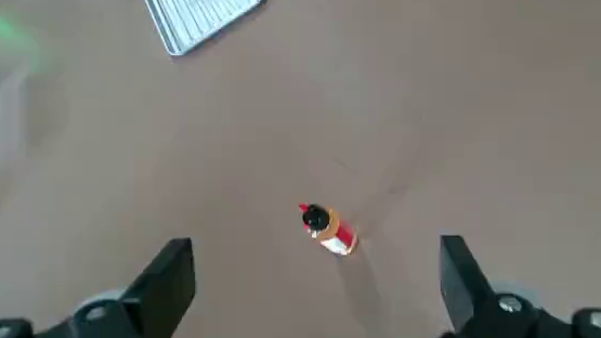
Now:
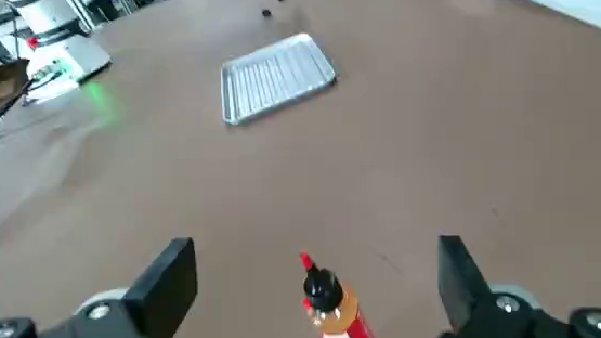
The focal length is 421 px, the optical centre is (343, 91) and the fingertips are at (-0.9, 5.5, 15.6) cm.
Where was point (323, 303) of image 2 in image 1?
[318, 226]
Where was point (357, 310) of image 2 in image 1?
[340, 222]
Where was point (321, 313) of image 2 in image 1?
[317, 231]
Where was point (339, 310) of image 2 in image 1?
[329, 225]
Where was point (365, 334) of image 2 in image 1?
[346, 231]
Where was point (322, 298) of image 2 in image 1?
[316, 224]
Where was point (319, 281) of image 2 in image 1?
[314, 215]
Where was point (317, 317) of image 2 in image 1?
[314, 234]
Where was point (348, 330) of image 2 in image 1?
[336, 234]
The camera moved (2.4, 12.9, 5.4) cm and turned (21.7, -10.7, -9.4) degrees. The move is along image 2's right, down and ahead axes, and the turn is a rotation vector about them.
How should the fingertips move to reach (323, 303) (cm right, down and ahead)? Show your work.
In image 1: (318, 226)
Lens distortion: small
With the camera's turn undone = (318, 226) rotated by (-21.7, 10.7, 9.4) degrees = (359, 437)
Parallax in y = 437 - 303 = 134 px
Pixels from centre = 437 - 91 = 346 px
Depth = (focal length * move down - pixels from centre * move ahead) / parallax = (421 * 12.9 - 346 * 5.4) / 134 = (5430.9 - 1868.4) / 134 = 3562.5 / 134 = 26.6 cm
Right of the camera = (x - centre x) * depth / focal length = (323 - 343) * 26.6 / 421 = -1.3 cm
Down from the camera = (y - centre y) * depth / focal length = (303 - 91) * 26.6 / 421 = 13.4 cm
From the fingertips = (right, down, depth) - fingertips = (-1.3, 13.4, 26.6) - (-0.9, 5.5, 15.6) = (-0.4, 7.9, 11.0) cm
Between the fingers? no
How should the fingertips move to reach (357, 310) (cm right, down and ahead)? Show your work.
In image 1: (340, 222)
Lens distortion: small
With the camera's turn undone = (340, 222) rotated by (-21.7, 10.7, 9.4) degrees = (386, 439)
Parallax in y = 439 - 310 = 129 px
Pixels from centre = 439 - 91 = 348 px
Depth = (focal length * move down - pixels from centre * move ahead) / parallax = (421 * 12.9 - 348 * 5.4) / 129 = (5430.9 - 1879.2) / 129 = 3551.7 / 129 = 27.5 cm
Right of the camera = (x - centre x) * depth / focal length = (357 - 343) * 27.5 / 421 = 0.9 cm
Down from the camera = (y - centre y) * depth / focal length = (310 - 91) * 27.5 / 421 = 14.3 cm
From the fingertips = (right, down, depth) - fingertips = (0.9, 14.3, 27.5) - (-0.9, 5.5, 15.6) = (1.8, 8.8, 11.9) cm
Between the fingers? no
